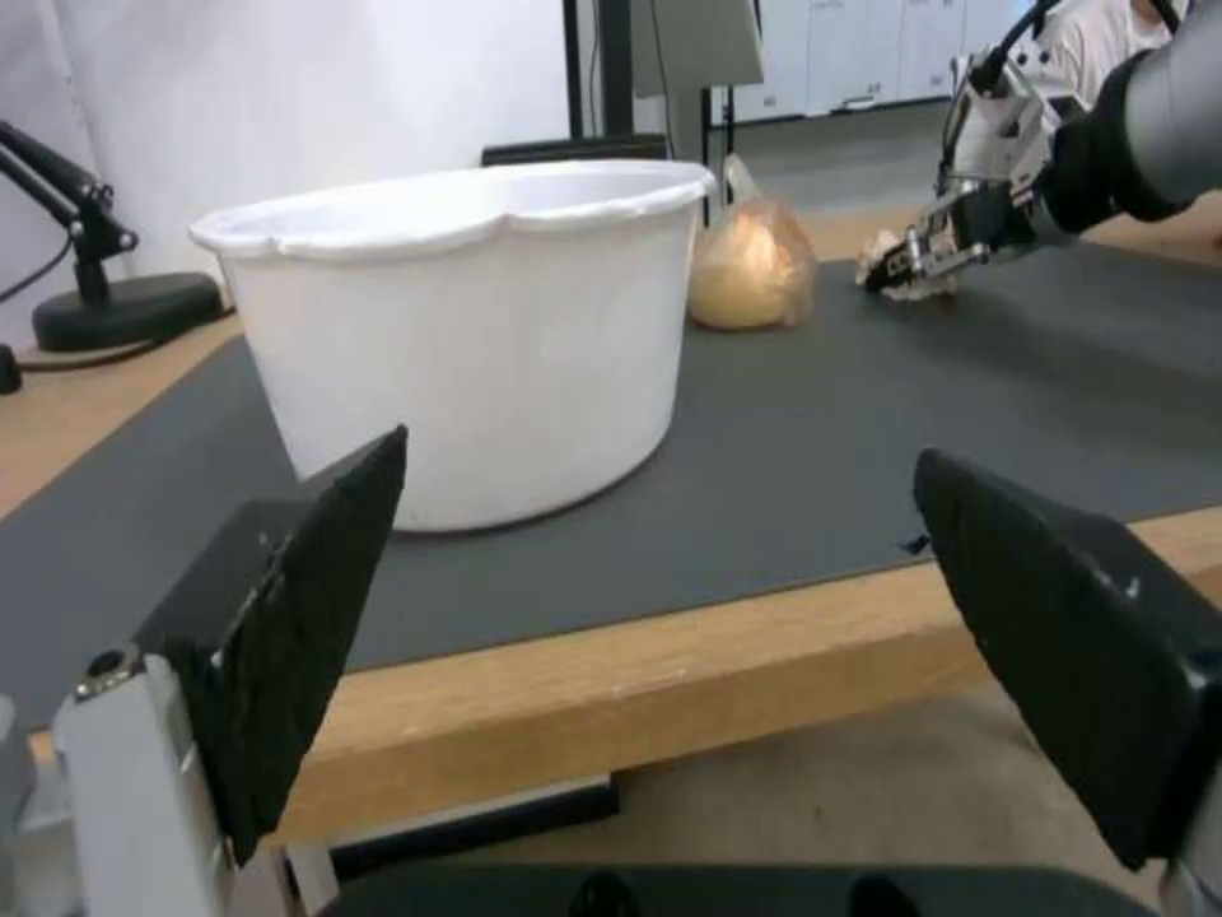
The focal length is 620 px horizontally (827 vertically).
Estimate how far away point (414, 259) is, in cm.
18.7
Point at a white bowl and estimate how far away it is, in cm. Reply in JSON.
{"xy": [494, 310], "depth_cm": 19.8}
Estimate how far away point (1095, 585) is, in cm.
7.6
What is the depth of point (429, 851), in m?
1.060
